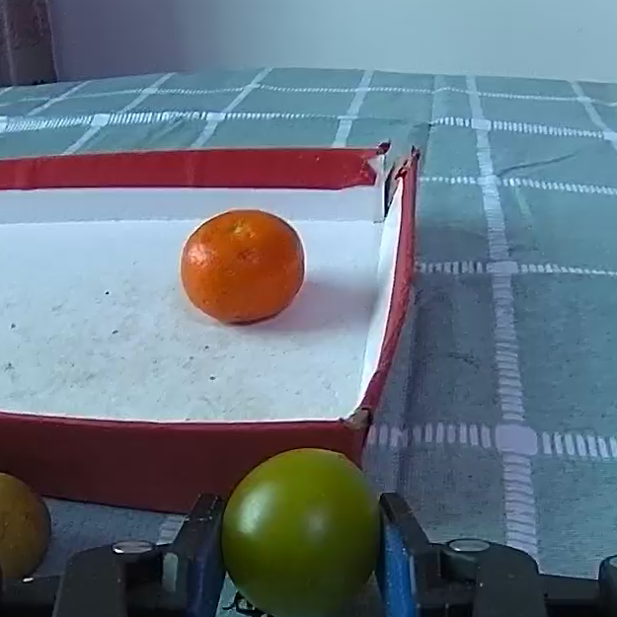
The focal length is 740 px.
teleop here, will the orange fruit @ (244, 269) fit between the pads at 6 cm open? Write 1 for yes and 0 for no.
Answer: 1
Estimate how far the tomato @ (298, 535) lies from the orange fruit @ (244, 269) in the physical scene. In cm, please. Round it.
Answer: 15 cm
